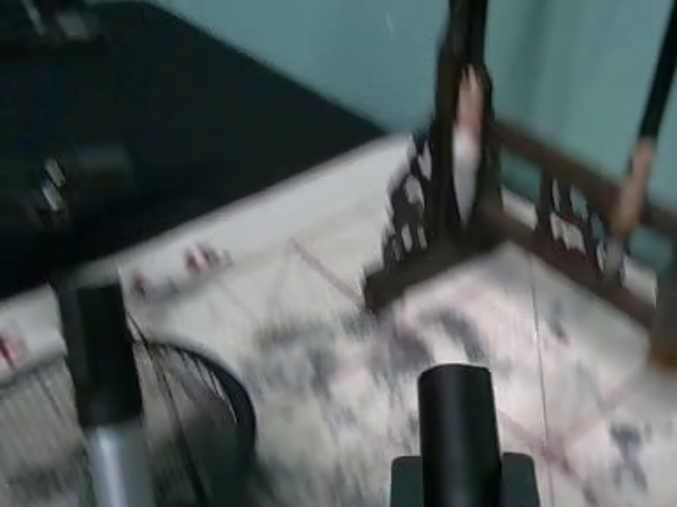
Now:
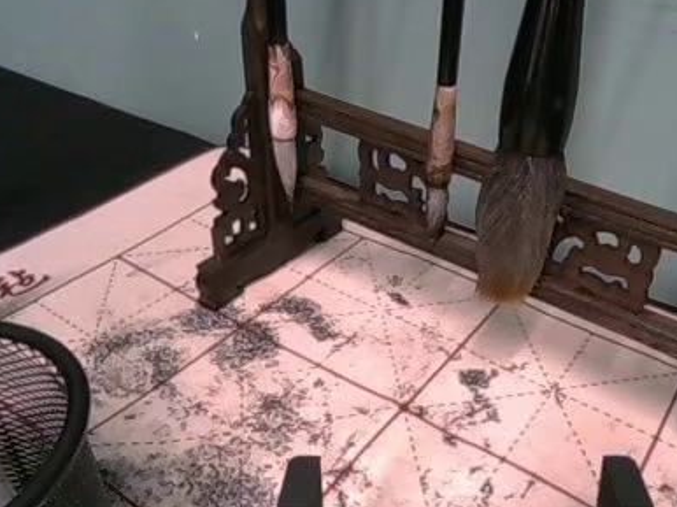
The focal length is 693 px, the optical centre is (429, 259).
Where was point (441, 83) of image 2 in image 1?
[641, 135]
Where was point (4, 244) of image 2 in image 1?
[195, 218]
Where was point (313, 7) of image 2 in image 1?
[510, 13]
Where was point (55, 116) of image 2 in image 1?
[252, 90]
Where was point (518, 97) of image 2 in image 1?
out of view
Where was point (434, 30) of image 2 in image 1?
[636, 52]
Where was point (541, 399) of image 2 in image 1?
out of view
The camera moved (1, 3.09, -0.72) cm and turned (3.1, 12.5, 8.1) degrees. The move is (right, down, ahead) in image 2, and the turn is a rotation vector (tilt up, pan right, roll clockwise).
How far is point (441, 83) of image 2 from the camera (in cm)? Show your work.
Match in image 1: (641, 135)
Lens distortion: small
With the camera's turn undone = (641, 135) rotated by (-3.1, -12.5, -8.1) degrees = (467, 161)
Disparity in y = 161 − 83 = 78 px
Pixels from centre = 161 − 259 = -98 px
Depth = (focal length × move down − pixels from centre × move ahead) ÷ disparity = (693 × 3.09 − (-98) × (-0.72)) ÷ 78 = (2141.37 − 70.56) ÷ 78 = 2070.81 ÷ 78 = 26.5 cm
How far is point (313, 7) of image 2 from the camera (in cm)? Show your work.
Match in image 1: (510, 13)
Lens distortion: small
With the camera's turn undone = (510, 13) rotated by (-3.1, -12.5, -8.1) degrees = (326, 56)
Disparity in y = 56 − 7 = 49 px
Pixels from centre = 56 − 259 = -203 px
Depth = (focal length × move down − pixels from centre × move ahead) ÷ disparity = (693 × 3.09 − (-203) × (-0.72)) ÷ 49 = (2141.37 − 146.16) ÷ 49 = 1995.21 ÷ 49 = 40.7 cm
